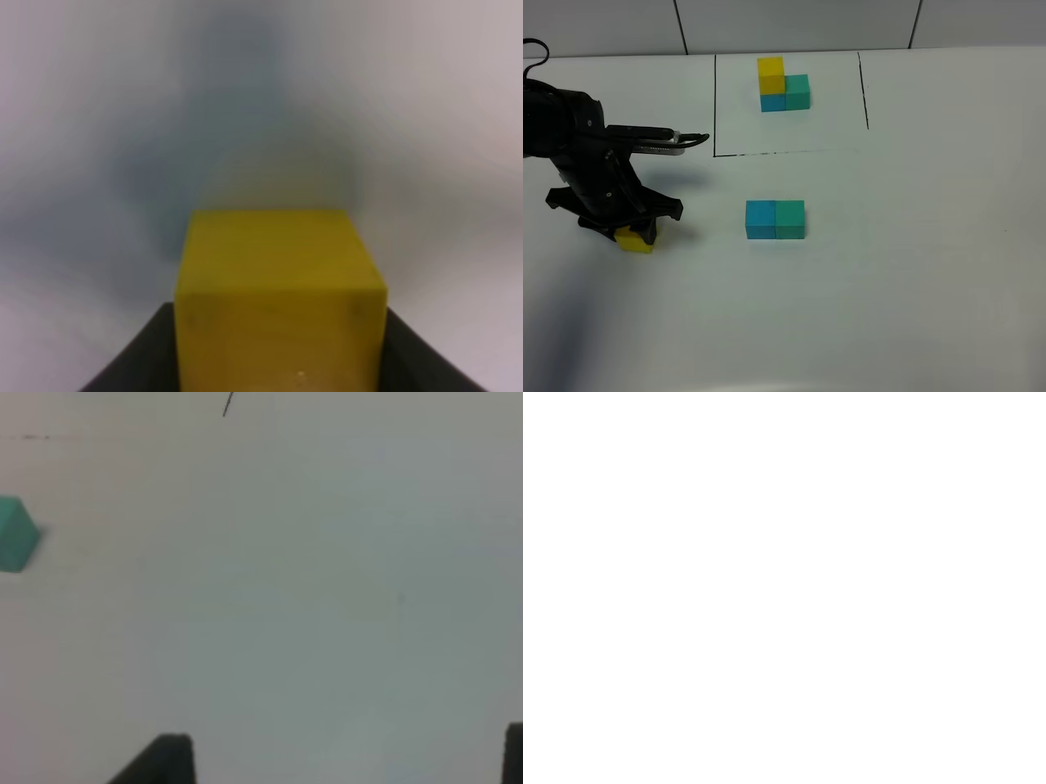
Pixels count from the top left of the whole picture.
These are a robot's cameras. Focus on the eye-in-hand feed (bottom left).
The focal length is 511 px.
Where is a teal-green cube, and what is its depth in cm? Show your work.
Pixel: (11, 534)
Edge pixels: (16, 497), (16, 572)
Size in pixels = 572 - 497 = 75 px
True size ≈ 4.7 cm
Distance from the camera = focal length * true size / size in pixels = 511 * 4.7 / 75 = 32.0 cm
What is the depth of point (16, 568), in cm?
32.9
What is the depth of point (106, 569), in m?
0.33
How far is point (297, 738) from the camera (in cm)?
25.8
